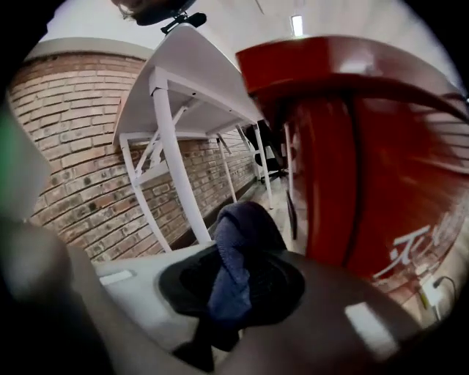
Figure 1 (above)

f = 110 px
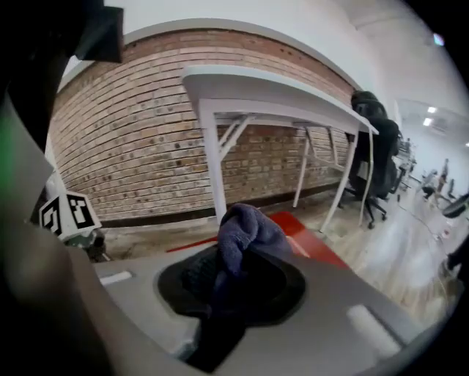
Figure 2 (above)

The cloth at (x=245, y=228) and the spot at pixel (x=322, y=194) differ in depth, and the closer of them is the cloth at (x=245, y=228).
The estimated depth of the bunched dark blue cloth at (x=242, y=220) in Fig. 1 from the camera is 0.097 meters.
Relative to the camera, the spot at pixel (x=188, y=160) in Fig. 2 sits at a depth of 0.725 meters.
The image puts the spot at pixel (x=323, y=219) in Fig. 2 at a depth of 0.834 meters.
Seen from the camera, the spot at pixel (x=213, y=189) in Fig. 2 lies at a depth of 0.314 meters.
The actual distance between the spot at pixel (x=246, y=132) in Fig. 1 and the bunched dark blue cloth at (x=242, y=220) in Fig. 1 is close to 1.246 meters.
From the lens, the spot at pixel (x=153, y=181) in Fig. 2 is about 0.715 meters away.
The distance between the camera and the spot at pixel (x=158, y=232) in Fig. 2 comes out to 0.790 meters.
